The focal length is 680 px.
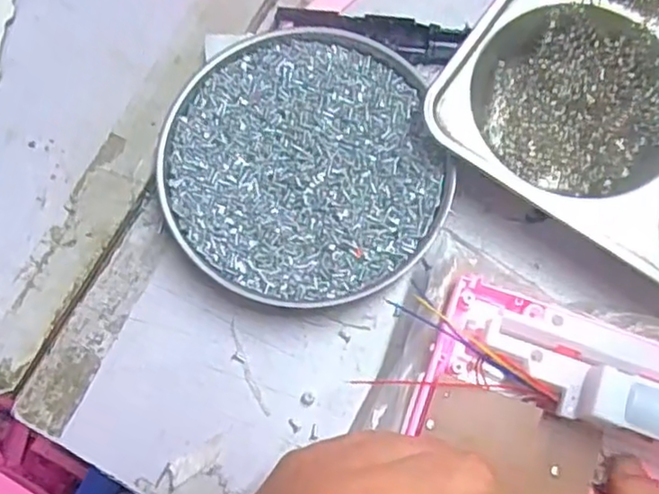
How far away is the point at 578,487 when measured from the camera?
26.0 cm

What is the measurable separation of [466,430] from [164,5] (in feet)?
0.85

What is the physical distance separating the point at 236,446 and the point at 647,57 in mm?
263

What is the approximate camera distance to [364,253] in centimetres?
31.2

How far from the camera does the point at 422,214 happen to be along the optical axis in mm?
315

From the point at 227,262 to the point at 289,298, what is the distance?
32mm

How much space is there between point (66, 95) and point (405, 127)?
17.1 cm

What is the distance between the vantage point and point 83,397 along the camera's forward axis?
31.3 cm

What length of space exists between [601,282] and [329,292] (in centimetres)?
13.1

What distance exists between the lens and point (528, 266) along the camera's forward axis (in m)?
0.32

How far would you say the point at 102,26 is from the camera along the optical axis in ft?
1.16

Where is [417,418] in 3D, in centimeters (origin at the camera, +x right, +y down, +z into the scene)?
(3.5, 6.8, 26.9)

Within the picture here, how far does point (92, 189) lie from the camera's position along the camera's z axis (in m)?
0.33

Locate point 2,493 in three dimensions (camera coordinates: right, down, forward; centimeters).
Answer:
(-33.2, 25.0, 68.4)

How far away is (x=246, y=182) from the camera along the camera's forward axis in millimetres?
318

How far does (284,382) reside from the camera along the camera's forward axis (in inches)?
12.28

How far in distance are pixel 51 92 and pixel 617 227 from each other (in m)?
0.28

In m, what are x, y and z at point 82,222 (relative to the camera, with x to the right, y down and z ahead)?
(-0.120, -0.012, 0.327)
